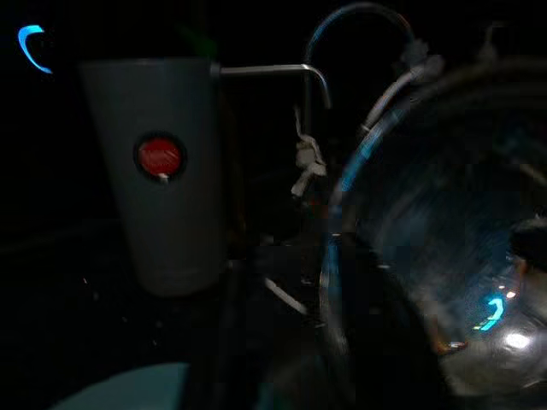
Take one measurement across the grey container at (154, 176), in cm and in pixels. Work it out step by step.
Physical size: about 11.0 cm
Endpoints: (111, 180), (220, 172)
Size in pixels = sqrt((220 - 111)^2 + (180 - 172)^2) = 109 px
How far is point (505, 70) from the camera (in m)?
0.140
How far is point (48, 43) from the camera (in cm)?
38.6
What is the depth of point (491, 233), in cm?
17.1
